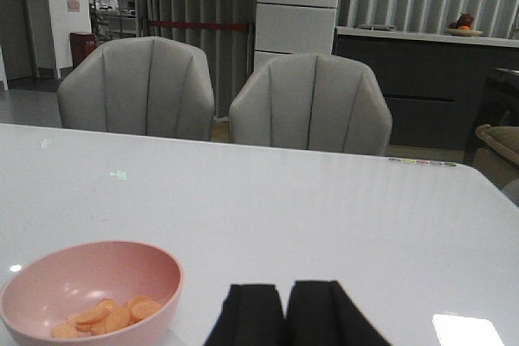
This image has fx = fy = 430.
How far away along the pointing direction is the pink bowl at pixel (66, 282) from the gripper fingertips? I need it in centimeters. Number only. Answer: 22.6
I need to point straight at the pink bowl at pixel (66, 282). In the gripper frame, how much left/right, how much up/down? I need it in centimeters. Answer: 18.6 left / 12.9 down
